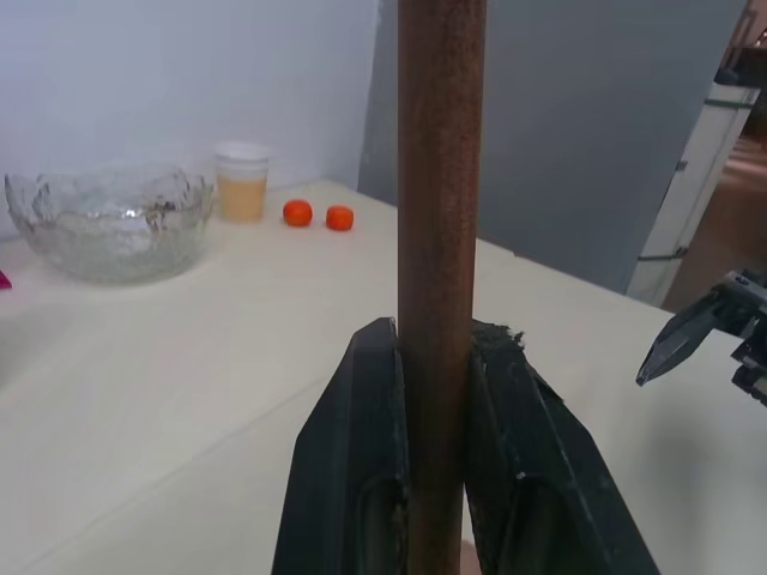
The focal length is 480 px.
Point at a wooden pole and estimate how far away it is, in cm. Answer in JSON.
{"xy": [440, 30], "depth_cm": 6.6}
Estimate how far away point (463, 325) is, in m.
0.08
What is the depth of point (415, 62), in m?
0.07
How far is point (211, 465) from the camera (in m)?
0.31
